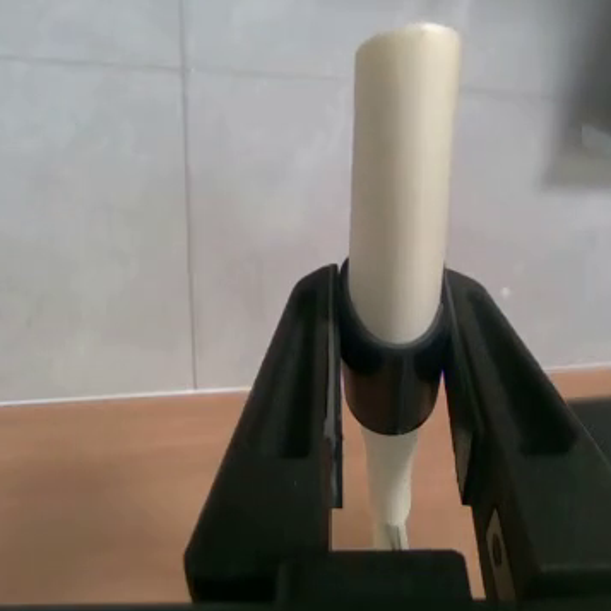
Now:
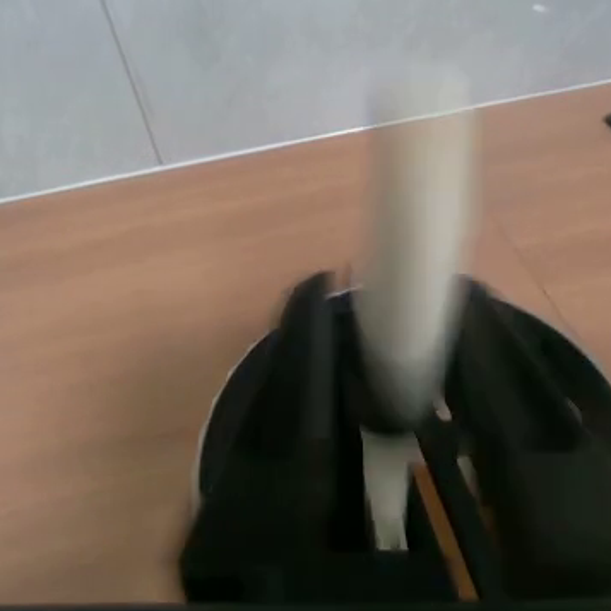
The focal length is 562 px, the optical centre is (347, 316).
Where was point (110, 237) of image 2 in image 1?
[147, 453]
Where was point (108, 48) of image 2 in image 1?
[181, 299]
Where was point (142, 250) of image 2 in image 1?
[175, 471]
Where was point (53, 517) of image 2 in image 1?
out of view
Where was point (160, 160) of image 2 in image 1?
[195, 385]
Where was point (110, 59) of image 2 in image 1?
[180, 306]
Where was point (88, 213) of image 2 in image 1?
[129, 426]
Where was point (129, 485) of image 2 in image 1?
out of view
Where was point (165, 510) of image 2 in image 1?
out of view
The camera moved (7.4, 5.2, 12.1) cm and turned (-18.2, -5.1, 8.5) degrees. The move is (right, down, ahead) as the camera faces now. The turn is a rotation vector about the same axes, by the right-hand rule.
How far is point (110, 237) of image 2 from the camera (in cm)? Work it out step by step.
Same point in image 1: (147, 453)
Lens distortion: small
Corrected for the turn = (147, 453) rotated by (18.2, 5.1, -8.5) degrees = (215, 294)
Shift in x = 215 - 110 = 105 px
Pixels from centre = 215 - 347 = -132 px
Depth = (focal length × move right - pixels from centre × move ahead) / shift = (562 × 7.4 - (-132) × 12.1) / 105 = (4158.8 - (-1597.2)) / 105 = 5756 / 105 = 54.8 cm
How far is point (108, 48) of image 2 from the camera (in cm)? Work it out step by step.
Same point in image 1: (181, 299)
Lens distortion: small
Corrected for the turn = (181, 299) rotated by (18.2, 5.1, -8.5) degrees = (213, 138)
Shift in x = 213 - 108 = 105 px
Pixels from centre = 213 - 347 = -134 px
Depth = (focal length × move right - pixels from centre × move ahead) / shift = (562 × 7.4 - (-134) × 12.1) / 105 = (4158.8 - (-1621.4)) / 105 = 5780.2 / 105 = 55.0 cm
